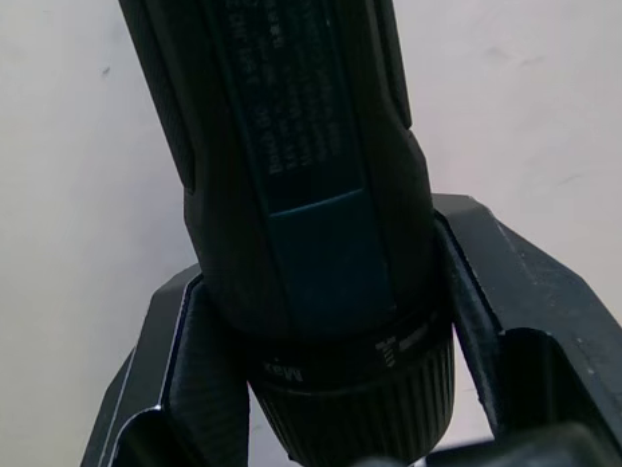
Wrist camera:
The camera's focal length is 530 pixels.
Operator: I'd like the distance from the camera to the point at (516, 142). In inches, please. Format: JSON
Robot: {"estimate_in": 5.6}
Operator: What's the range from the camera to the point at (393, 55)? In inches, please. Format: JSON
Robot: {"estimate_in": 2.5}
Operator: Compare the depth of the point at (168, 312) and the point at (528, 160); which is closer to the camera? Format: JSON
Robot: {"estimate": "point at (168, 312)"}
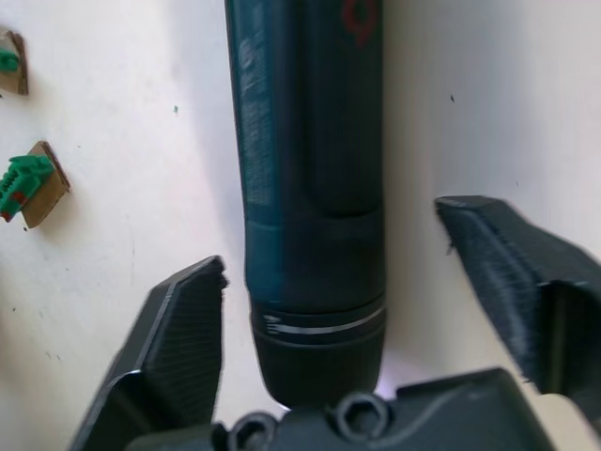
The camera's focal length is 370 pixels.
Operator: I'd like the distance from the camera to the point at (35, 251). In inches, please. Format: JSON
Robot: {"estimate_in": 7.8}
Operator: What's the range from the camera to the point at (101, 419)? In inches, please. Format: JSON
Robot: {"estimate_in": 2.3}
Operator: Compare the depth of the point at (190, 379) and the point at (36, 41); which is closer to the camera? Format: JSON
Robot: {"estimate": "point at (190, 379)"}
